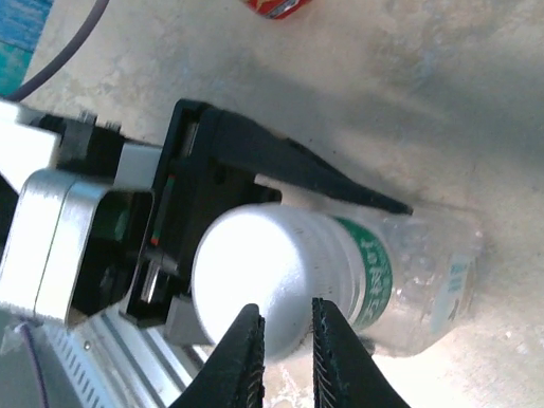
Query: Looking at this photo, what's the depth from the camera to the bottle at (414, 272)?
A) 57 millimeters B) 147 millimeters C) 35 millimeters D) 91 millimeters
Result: B) 147 millimeters
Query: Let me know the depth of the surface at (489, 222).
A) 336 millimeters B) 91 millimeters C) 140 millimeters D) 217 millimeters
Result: D) 217 millimeters
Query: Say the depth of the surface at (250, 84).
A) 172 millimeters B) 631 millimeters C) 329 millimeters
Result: C) 329 millimeters
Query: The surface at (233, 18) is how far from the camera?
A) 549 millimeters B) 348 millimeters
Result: B) 348 millimeters
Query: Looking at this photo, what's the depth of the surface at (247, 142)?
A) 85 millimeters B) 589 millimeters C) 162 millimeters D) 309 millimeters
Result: C) 162 millimeters
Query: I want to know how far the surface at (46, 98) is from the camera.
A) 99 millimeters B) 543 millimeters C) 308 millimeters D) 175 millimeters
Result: B) 543 millimeters
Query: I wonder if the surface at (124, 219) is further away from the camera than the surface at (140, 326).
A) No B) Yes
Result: A) No
